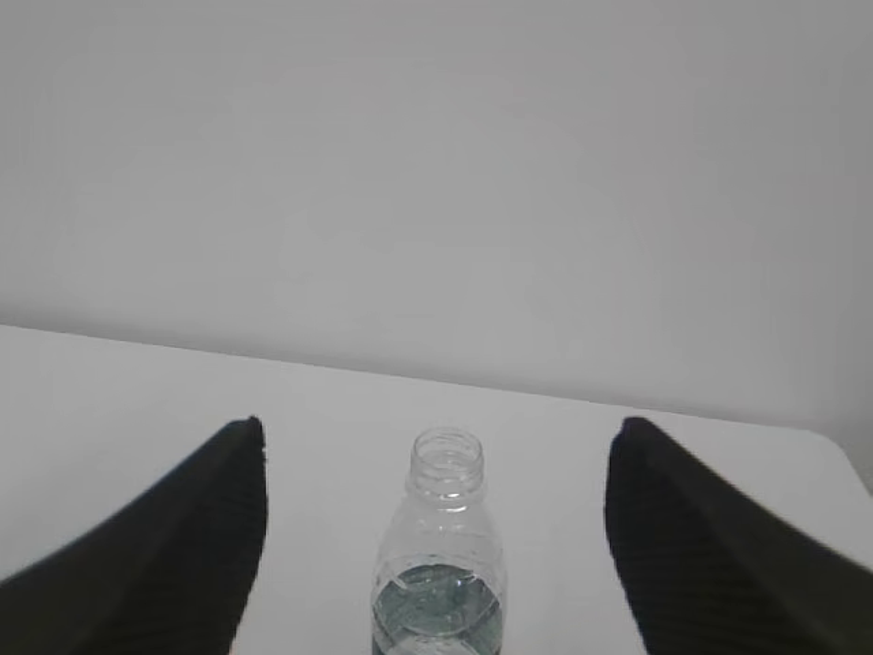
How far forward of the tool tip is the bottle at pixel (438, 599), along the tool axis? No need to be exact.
10 centimeters
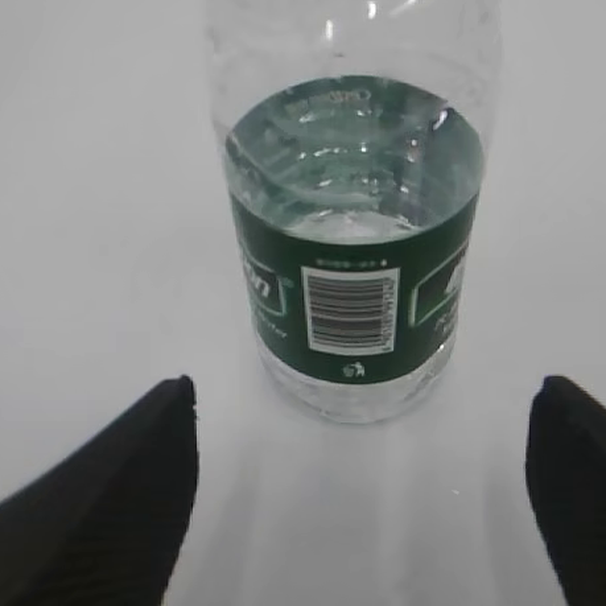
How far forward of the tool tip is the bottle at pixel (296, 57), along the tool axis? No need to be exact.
25 centimeters
